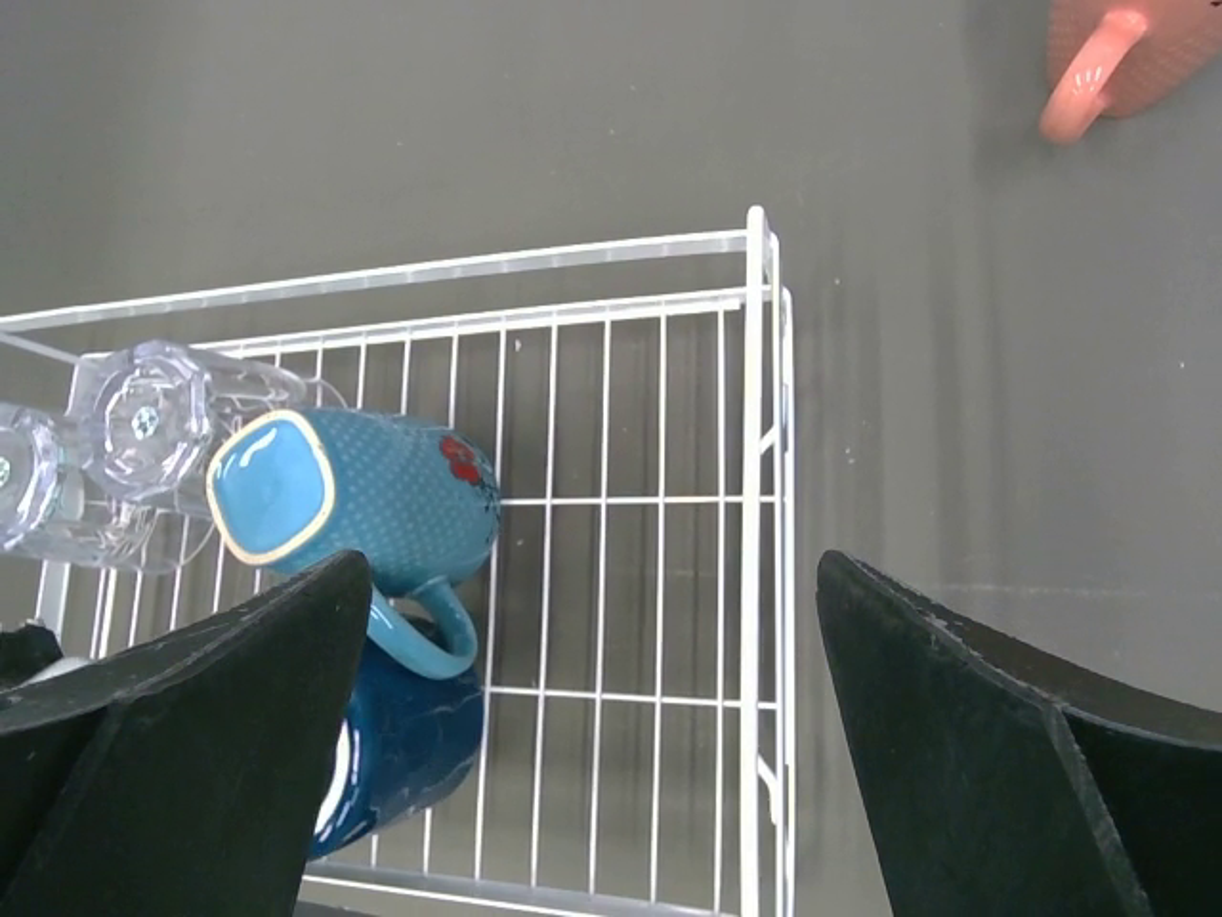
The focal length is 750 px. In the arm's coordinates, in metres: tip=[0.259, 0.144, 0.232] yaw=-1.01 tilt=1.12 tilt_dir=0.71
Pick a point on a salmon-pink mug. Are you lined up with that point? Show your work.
Salmon-pink mug: at (1117, 52)
Going straight down, the gripper lands at: (736, 604)
Offset right in the image ≈ 0.155 m
Offset up in the image ≈ 0.191 m
Image right, in the arm's axes = (cos(yaw), sin(yaw)) = (cos(-1.01), sin(-1.01)) = (0.532, -0.847)
Image up, in the arm's axes = (-sin(yaw), cos(yaw)) = (0.847, 0.532)
Move = offset right × image right + offset up × image up = 0.155 × (0.532, -0.847) + 0.191 × (0.847, 0.532) = (0.244, -0.030) m
Goal = tip + move = (0.259, 0.144) + (0.244, -0.030) = (0.503, 0.114) m
Distance to move = √(0.244² + (-0.030)²) = 0.246 m
Lined up (within 0.02 m)? 0.246 ≥ 0.02, so no
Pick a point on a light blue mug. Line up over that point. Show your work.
Light blue mug: at (316, 482)
Going straight down, the gripper lands at: (736, 604)
Offset right in the image ≈ -0.122 m
Offset up in the image ≈ 0.037 m
Image right, in the arm's axes = (cos(yaw), sin(yaw)) = (cos(-1.01), sin(-1.01)) = (0.532, -0.847)
Image up, in the arm's axes = (-sin(yaw), cos(yaw)) = (0.847, 0.532)
Move = offset right × image right + offset up × image up = -0.122 × (0.532, -0.847) + 0.037 × (0.847, 0.532) = (-0.034, 0.123) m
Goal = tip + move = (0.259, 0.144) + (-0.034, 0.123) = (0.225, 0.267) m
Distance to move = √((-0.034)² + 0.123²) = 0.128 m
Lined up to begin with (within 0.02 m)? 0.128 ≥ 0.02, so no
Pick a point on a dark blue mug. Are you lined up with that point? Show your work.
Dark blue mug: at (413, 730)
Going straight down, the gripper lands at: (736, 604)
Offset right in the image ≈ -0.117 m
Offset up in the image ≈ -0.051 m
Image right, in the arm's axes = (cos(yaw), sin(yaw)) = (cos(-1.01), sin(-1.01)) = (0.532, -0.847)
Image up, in the arm's axes = (-sin(yaw), cos(yaw)) = (0.847, 0.532)
Move = offset right × image right + offset up × image up = -0.117 × (0.532, -0.847) + (-0.051) × (0.847, 0.532) = (-0.105, 0.072) m
Goal = tip + move = (0.259, 0.144) + (-0.105, 0.072) = (0.154, 0.216) m
Distance to move = √((-0.105)² + 0.072²) = 0.127 m
Lined up (within 0.02 m)? 0.127 ≥ 0.02, so no
